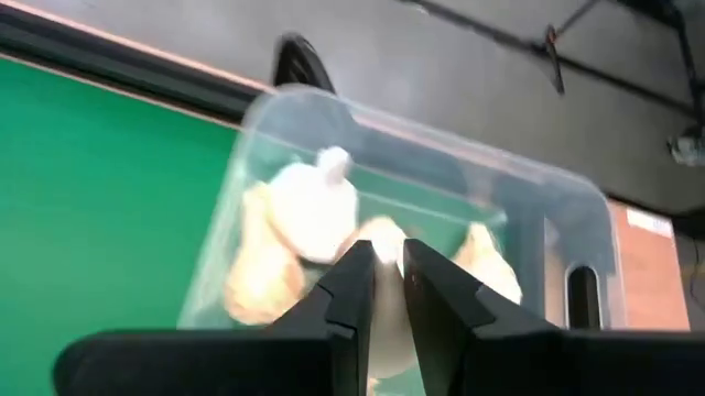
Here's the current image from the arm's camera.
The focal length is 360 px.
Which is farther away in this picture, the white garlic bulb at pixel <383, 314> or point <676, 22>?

Point <676, 22>

